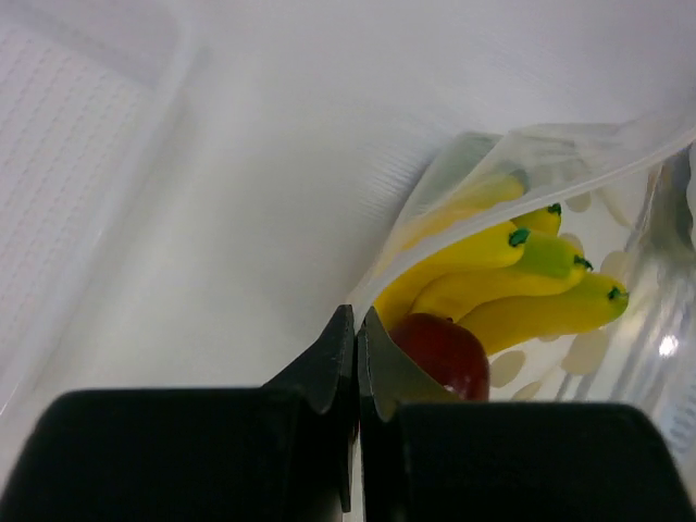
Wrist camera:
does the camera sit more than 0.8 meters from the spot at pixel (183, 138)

No.

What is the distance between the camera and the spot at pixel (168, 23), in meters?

0.351 meters.

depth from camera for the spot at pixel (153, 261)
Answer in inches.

13.4 inches.

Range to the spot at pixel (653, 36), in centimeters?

39.3 centimeters.

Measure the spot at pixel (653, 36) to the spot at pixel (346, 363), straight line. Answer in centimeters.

47.2 centimeters.

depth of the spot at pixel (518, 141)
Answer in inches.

14.7 inches.

